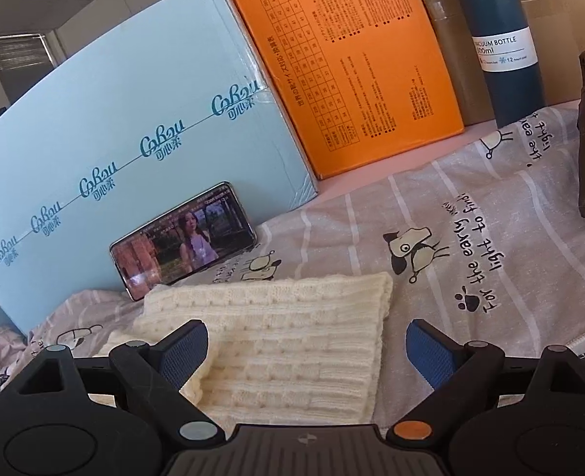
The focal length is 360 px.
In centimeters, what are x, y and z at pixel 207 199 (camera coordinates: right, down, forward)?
(-9.2, -4.2, 38.5)

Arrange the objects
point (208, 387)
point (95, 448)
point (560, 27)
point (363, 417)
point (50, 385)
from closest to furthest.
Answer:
1. point (95, 448)
2. point (50, 385)
3. point (363, 417)
4. point (208, 387)
5. point (560, 27)

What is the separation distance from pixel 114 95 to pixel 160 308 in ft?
0.74

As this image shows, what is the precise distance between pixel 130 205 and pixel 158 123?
96mm

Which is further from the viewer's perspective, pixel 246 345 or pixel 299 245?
pixel 299 245

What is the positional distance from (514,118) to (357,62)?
188 millimetres

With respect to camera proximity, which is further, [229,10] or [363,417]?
[229,10]

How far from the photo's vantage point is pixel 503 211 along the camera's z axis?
0.21 meters

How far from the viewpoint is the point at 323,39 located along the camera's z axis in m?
0.37

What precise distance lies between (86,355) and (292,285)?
0.24 meters

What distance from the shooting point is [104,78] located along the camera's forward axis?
1.049 ft

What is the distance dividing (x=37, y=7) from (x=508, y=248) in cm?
416.4

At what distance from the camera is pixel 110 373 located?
78mm

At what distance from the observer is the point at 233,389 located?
197 mm

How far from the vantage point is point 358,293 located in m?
0.20

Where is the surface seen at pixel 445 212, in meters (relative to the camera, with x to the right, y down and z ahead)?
(0.108, -0.018, 0.243)

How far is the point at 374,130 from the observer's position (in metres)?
0.42

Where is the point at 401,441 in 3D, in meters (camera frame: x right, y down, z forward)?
(0.018, 0.033, 0.051)

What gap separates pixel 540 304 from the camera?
157 millimetres

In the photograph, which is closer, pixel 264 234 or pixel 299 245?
pixel 299 245

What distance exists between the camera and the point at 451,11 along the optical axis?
32.8 cm

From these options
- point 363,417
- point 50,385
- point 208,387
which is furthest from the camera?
point 208,387

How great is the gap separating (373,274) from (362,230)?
109 mm
